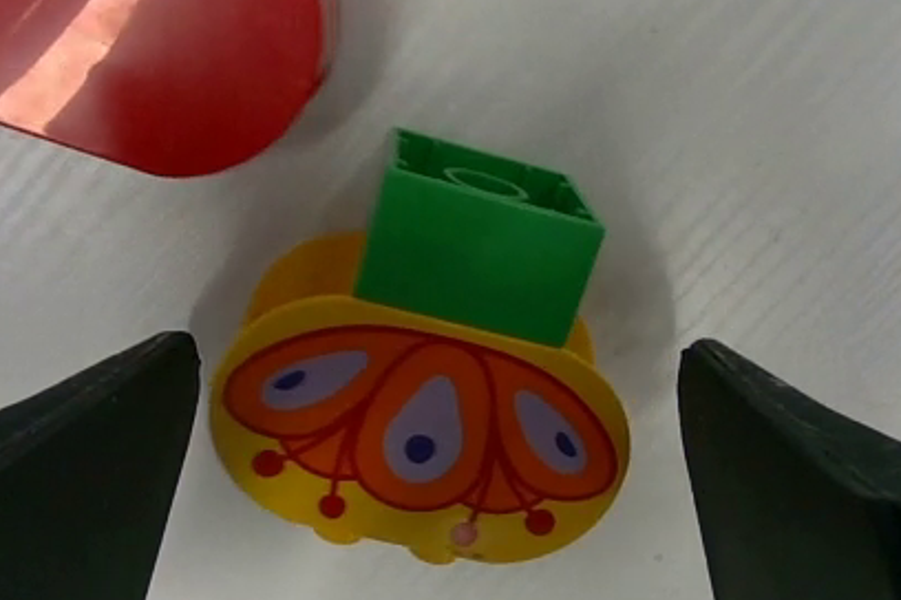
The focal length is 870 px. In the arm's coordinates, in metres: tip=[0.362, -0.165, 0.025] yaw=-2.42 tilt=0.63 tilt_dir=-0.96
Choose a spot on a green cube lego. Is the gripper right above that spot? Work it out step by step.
Green cube lego: at (478, 237)
Going straight down, the gripper lands at: (431, 356)
Gap right in the image ≈ 0.005 m
Gap up in the image ≈ 0.027 m
Image right, in the arm's axes = (cos(yaw), sin(yaw)) = (cos(-2.42), sin(-2.42)) = (-0.751, -0.661)
Image up, in the arm's axes = (-sin(yaw), cos(yaw)) = (0.661, -0.751)
Move = gap right · image right + gap up · image up = 0.005 · (-0.751, -0.661) + 0.027 · (0.661, -0.751) = (0.014, -0.024) m
Target = tip + move = (0.362, -0.165) + (0.014, -0.024) = (0.376, -0.189) m
Length of the move = √(0.014² + (-0.024)²) = 0.028 m
Lined up (within 0.02 m)? 0.028 ≥ 0.02, so no
